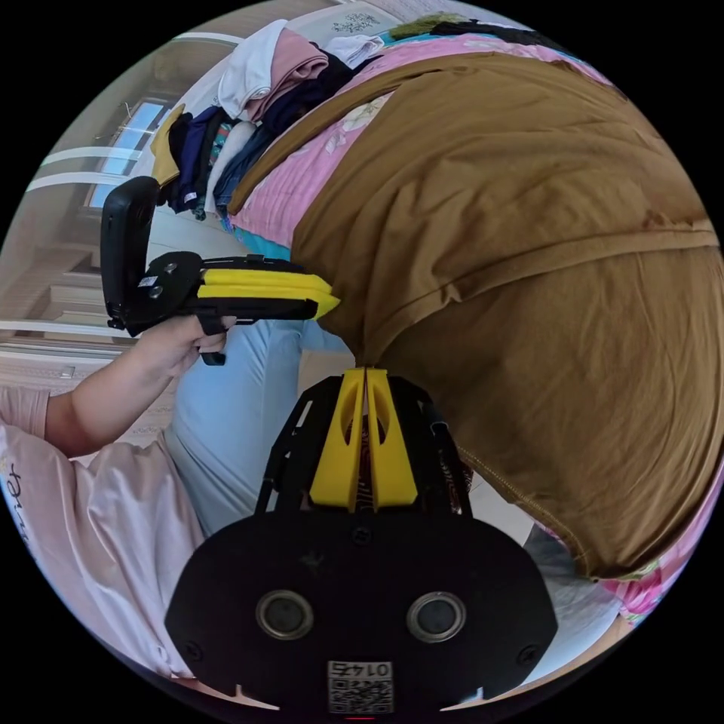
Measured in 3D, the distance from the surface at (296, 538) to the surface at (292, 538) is 0.1cm.
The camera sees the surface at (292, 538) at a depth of 4.2cm.
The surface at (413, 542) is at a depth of 4.2cm.
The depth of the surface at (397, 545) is 4.1cm.
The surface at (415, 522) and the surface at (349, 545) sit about 1.8cm from each other.
